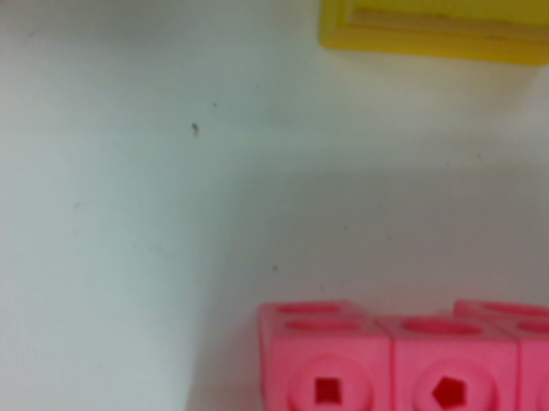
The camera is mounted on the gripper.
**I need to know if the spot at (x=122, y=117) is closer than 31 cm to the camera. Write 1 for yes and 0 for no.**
1

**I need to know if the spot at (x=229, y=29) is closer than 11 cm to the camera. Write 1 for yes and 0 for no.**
0

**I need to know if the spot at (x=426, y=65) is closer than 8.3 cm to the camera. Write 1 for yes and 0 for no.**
0

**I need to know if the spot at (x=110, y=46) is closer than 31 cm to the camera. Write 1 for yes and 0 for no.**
1

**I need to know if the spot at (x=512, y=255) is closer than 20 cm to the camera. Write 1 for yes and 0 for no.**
1

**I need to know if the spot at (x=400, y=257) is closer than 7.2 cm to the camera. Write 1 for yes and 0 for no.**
0

